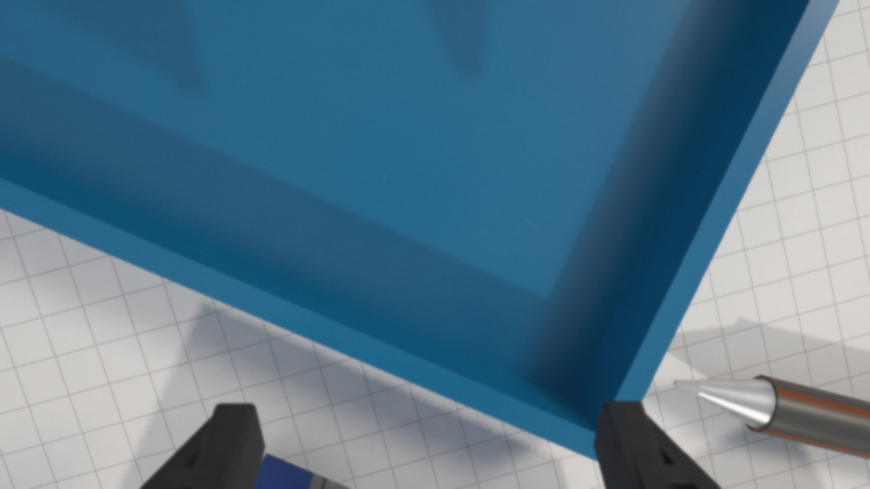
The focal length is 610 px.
Distance the end effector must still advance to draw even with the spot at pixel x=343, y=165 in inches? Return JSON.

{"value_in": 2.6}

Are the gripper fingertips closer than 2 inches to the spot at pixel x=384, y=454? Return JSON.

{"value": false}

Is the spot at pixel x=521, y=7 on the left or right of the gripper as seen in the photo? Return JSON.

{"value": "right"}

